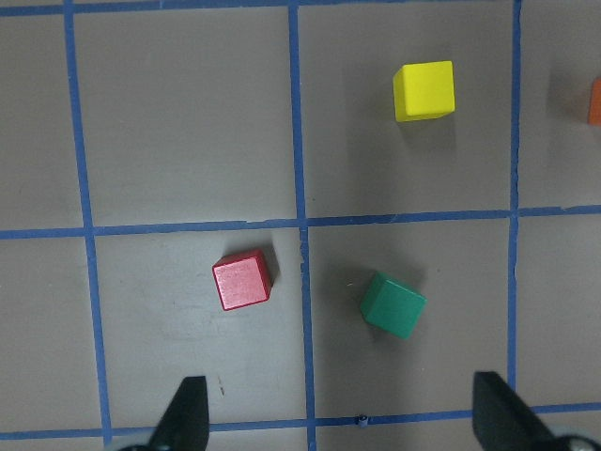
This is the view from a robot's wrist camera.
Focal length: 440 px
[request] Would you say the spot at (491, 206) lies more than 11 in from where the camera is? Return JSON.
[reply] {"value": true}
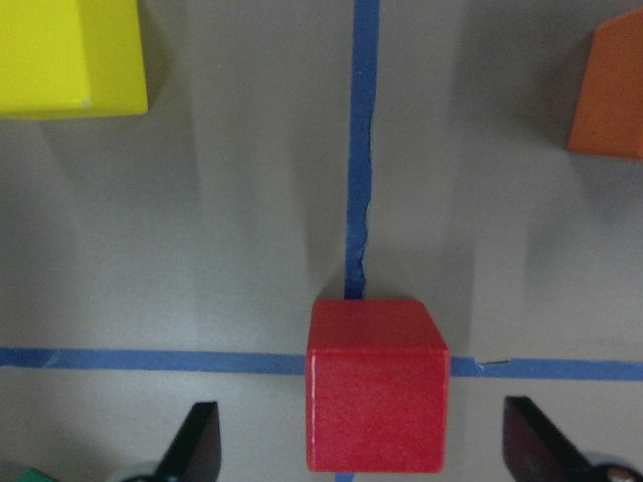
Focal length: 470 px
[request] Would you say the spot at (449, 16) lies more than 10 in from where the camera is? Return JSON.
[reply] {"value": false}
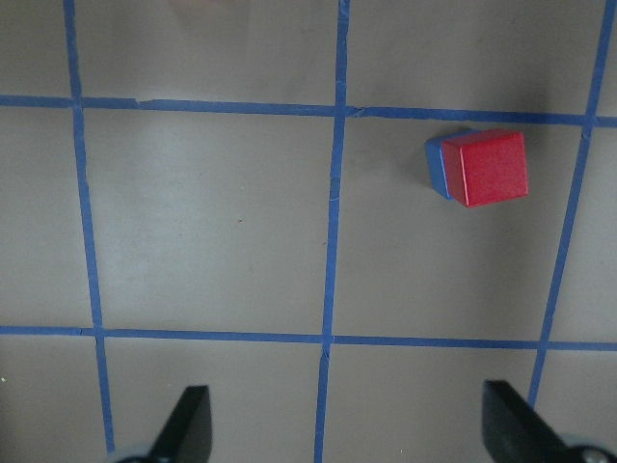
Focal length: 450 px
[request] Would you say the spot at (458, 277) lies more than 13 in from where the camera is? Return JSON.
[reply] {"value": true}
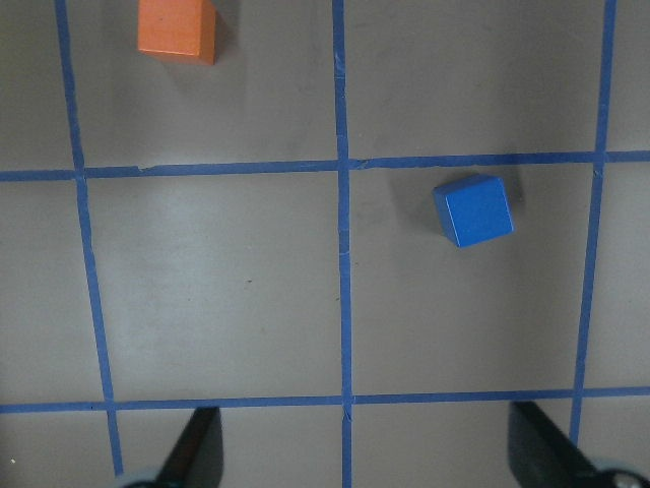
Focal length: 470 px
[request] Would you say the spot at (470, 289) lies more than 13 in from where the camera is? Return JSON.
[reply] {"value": true}
